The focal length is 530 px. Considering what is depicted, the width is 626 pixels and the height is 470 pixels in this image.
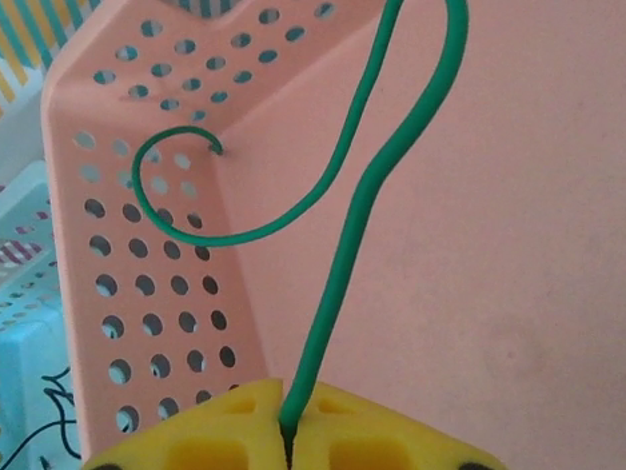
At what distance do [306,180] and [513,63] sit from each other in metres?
0.087

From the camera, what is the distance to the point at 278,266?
0.719ft

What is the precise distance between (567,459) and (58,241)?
17.0 cm

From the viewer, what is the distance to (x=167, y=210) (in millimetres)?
212

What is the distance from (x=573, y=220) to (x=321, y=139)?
0.097m

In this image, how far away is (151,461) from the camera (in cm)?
6.5

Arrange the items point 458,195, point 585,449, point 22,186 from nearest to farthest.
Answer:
point 585,449, point 458,195, point 22,186

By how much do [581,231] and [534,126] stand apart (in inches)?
1.38

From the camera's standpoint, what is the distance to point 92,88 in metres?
0.192

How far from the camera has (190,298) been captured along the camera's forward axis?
203 millimetres

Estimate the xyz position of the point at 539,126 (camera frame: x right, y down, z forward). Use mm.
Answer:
(70, -34, 164)

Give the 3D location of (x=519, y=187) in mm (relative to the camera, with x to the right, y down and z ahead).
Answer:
(64, -15, 166)

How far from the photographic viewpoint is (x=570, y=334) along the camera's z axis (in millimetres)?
155

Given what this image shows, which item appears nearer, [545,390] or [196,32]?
[545,390]

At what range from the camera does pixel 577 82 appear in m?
0.159

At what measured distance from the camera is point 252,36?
192 millimetres

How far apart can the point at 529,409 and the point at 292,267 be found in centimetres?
9.8

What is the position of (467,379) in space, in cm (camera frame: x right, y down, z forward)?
(4.9, 4.6, 17.1)

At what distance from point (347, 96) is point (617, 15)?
91 mm

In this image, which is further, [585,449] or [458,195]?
[458,195]

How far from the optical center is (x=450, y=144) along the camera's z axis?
7.09 inches

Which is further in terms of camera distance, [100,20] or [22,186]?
[22,186]

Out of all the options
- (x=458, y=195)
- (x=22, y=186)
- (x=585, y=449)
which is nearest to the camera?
(x=585, y=449)
